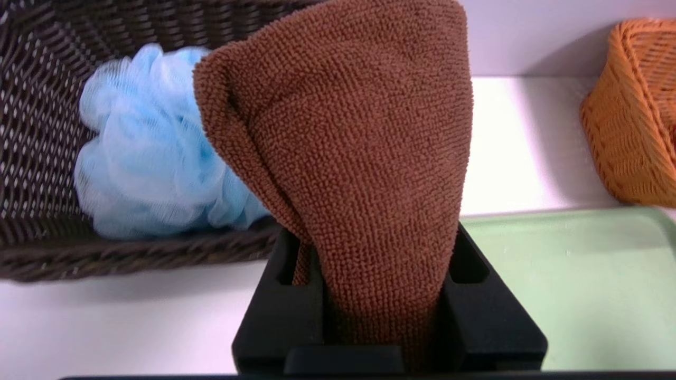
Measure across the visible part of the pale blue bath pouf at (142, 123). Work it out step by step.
Actual span ≈ 10.7 cm
Endpoints: (118, 60), (183, 232)
Apparent span = √((183 − 118)² + (232 − 60)²) = 184 px
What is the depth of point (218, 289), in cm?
28.4
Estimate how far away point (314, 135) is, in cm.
6.9
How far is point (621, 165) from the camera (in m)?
0.331
